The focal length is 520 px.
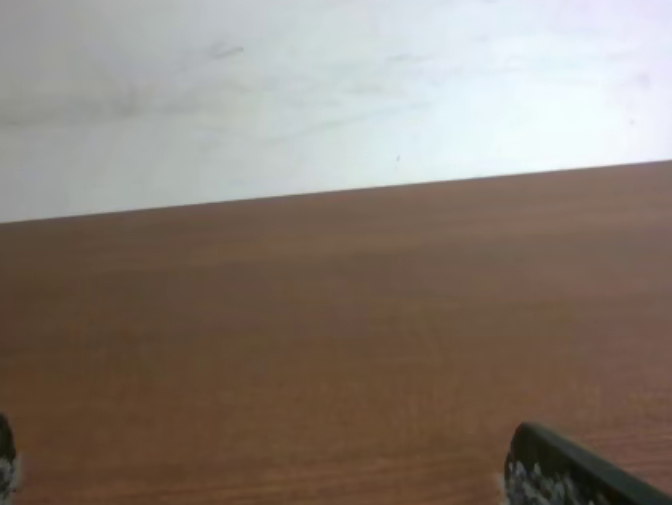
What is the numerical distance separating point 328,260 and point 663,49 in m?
0.433

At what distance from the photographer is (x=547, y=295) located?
427 mm

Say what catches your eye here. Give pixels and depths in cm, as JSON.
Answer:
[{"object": "white wall", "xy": [236, 87], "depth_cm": 56.1}]

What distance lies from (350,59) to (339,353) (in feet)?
1.112

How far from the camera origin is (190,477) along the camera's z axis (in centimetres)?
28.1

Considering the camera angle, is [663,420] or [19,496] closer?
[19,496]

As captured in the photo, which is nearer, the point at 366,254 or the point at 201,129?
the point at 366,254

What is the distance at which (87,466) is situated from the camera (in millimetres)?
287

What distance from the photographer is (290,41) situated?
54.5 centimetres

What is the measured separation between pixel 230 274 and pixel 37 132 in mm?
304

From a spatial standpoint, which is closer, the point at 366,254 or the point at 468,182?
the point at 366,254

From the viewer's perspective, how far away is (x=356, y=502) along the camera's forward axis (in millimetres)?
269

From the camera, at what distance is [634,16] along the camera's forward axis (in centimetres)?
57.7

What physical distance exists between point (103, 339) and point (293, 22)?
37.0 centimetres

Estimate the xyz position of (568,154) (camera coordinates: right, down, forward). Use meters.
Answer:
(0.269, -0.115, 0.642)

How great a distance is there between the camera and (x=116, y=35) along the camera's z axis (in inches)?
20.49

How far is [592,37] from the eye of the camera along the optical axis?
58.2 centimetres

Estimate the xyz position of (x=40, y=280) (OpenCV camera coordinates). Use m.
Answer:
(-0.291, 0.028, 0.471)
